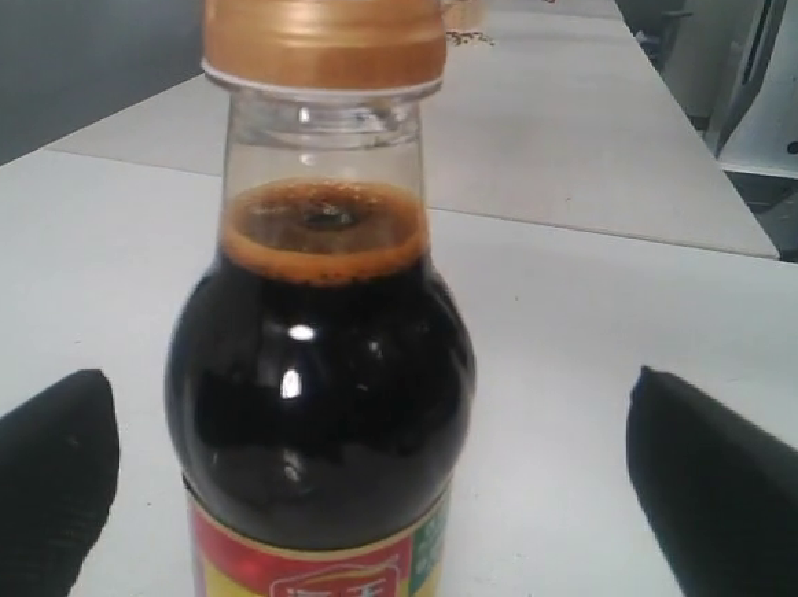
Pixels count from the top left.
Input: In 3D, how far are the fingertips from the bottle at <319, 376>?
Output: roughly 0.013m
